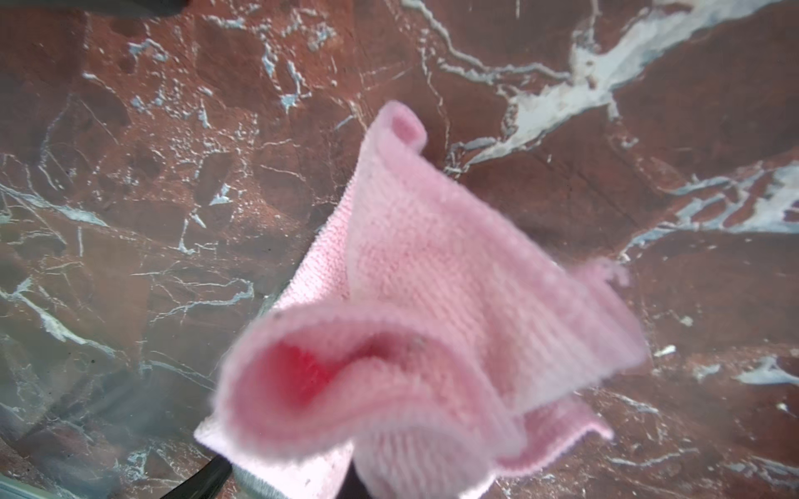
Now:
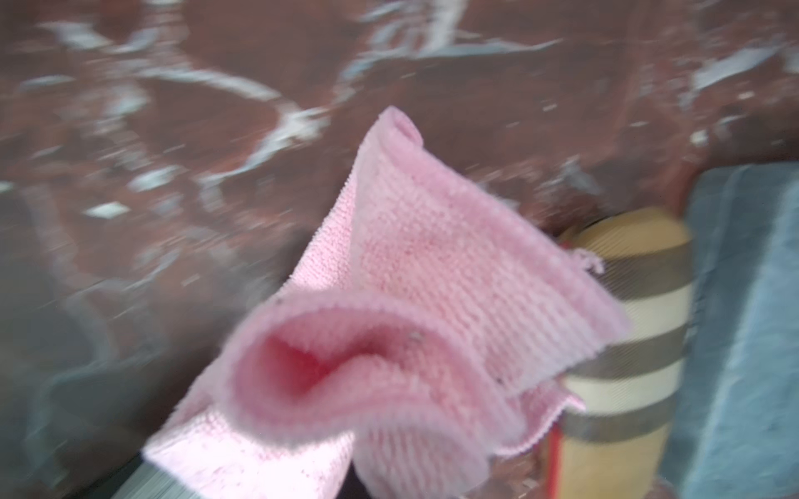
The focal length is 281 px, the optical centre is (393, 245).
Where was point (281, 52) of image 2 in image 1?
[564, 214]
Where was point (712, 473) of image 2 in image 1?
out of view
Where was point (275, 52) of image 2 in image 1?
[557, 213]
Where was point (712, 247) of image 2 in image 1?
out of view
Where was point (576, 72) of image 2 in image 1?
out of view
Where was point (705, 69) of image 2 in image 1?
out of view
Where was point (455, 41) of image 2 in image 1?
[794, 216]
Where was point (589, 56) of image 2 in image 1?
out of view
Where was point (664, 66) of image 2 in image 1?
out of view
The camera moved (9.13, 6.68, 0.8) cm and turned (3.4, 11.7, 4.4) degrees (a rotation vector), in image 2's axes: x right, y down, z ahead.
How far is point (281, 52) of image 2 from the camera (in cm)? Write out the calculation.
In image 1: (564, 214)
Lens distortion: small, but non-square pixels can throw off triangulation
Estimated depth ≈ 11.8 cm
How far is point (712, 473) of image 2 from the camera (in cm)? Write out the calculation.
In image 1: out of view, so can't triangulate
Estimated depth ≈ 14.1 cm
